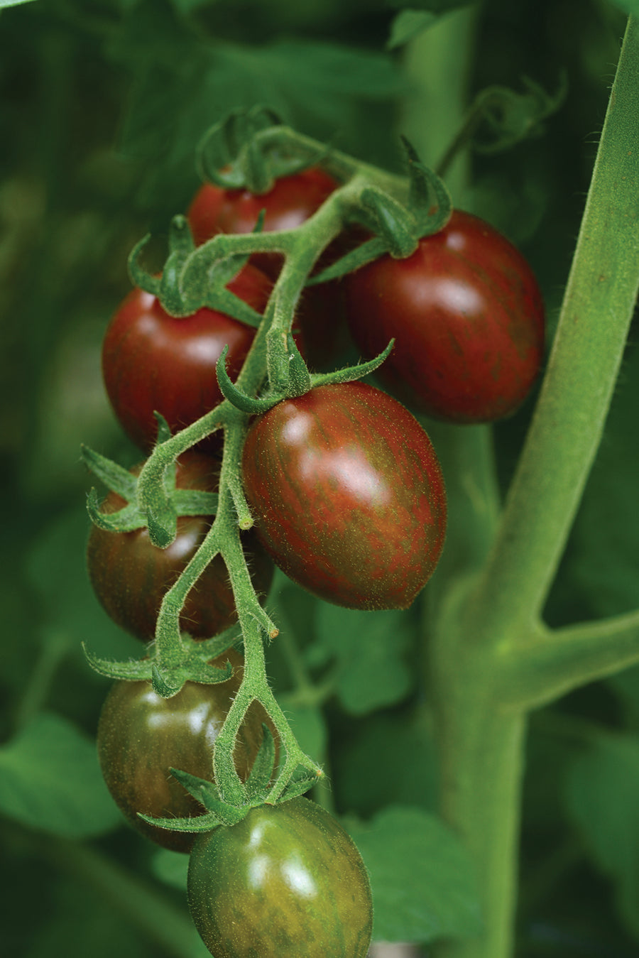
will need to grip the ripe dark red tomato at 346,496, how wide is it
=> 3.1 centimetres.
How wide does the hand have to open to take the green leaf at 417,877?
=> 3.1 centimetres.
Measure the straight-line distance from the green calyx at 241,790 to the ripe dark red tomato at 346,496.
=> 4.9 centimetres.
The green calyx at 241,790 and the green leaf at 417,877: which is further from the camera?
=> The green leaf.
